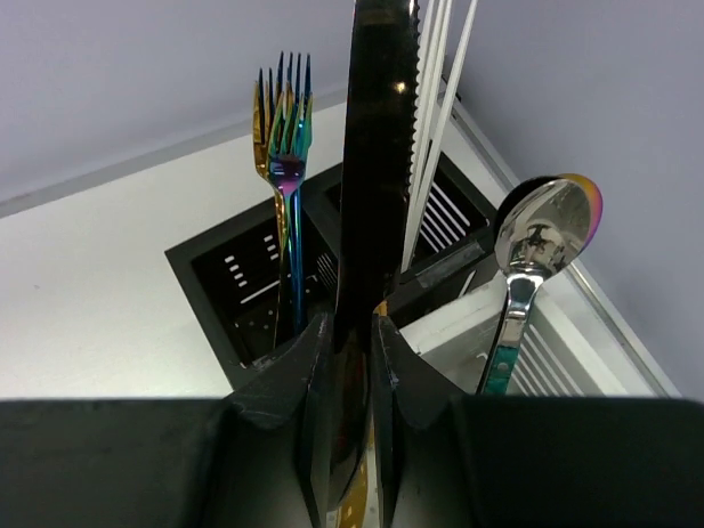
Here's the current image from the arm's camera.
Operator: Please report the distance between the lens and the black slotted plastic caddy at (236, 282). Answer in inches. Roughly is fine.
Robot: 12 inches.
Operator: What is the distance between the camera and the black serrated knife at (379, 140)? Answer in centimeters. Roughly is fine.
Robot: 12 centimeters.
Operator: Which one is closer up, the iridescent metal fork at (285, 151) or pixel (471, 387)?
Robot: The iridescent metal fork at (285, 151).
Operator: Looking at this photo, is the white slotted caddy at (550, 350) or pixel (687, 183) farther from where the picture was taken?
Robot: Pixel (687, 183).
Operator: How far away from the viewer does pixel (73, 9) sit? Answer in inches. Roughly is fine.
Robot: 14 inches.
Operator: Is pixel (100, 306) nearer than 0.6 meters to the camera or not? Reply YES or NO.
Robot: YES.
